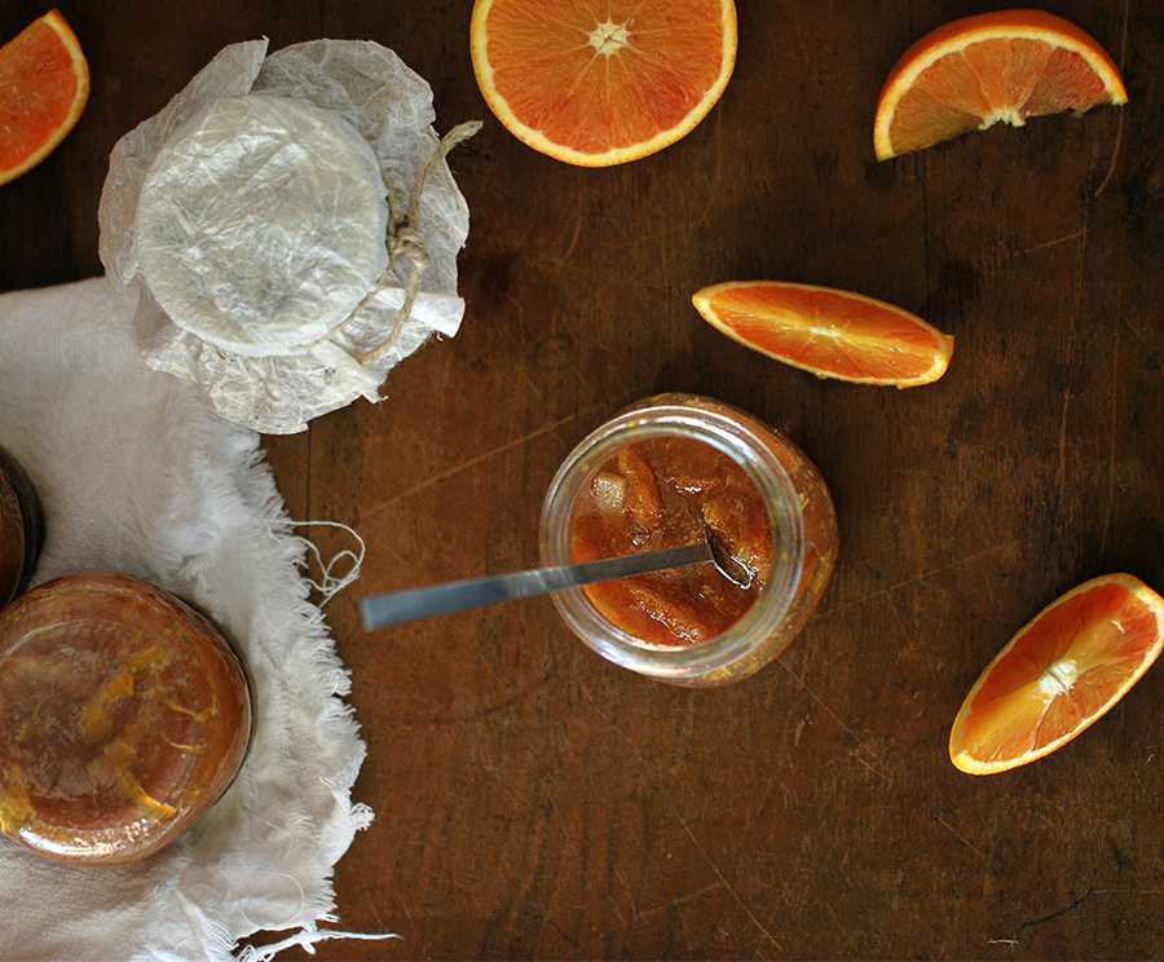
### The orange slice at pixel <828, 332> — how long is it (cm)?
8.3

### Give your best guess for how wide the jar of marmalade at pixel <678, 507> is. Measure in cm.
8.5

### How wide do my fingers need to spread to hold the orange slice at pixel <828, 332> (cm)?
2.8

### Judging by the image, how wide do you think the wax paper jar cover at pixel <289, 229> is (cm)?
11.0

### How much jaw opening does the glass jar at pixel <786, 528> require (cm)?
8.4

